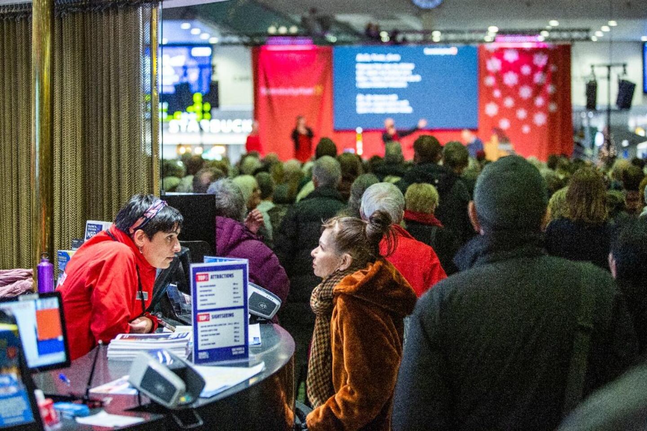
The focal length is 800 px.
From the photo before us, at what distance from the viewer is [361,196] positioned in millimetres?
4691

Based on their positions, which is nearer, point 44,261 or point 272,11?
point 44,261

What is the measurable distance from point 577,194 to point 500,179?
2355 millimetres

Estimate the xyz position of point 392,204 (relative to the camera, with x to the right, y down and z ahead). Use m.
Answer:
(0.33, -0.05, 3.86)

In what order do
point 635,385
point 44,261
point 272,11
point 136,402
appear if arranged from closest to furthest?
point 635,385
point 136,402
point 44,261
point 272,11

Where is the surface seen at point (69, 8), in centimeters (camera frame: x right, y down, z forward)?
(-136, -111, 431)

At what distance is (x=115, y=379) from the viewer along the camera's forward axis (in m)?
2.54

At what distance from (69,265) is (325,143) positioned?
174 inches

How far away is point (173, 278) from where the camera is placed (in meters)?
3.62

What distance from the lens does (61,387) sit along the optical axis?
2.46 metres

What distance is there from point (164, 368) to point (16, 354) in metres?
0.38

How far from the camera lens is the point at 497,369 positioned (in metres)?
1.93

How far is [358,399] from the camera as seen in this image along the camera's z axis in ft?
8.88

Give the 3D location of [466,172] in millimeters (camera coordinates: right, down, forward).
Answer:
(1160, -353, 6547)

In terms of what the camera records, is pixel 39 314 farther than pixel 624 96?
No

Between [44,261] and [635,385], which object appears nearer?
[635,385]

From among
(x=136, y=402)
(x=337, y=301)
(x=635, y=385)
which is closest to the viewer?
(x=635, y=385)

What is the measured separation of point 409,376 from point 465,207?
3.80 meters

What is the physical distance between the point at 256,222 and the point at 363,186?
27.0 inches

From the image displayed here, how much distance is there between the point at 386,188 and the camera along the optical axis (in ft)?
12.9

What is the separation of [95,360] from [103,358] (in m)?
0.13

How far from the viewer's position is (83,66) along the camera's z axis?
4.36m

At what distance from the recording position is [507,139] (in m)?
15.6
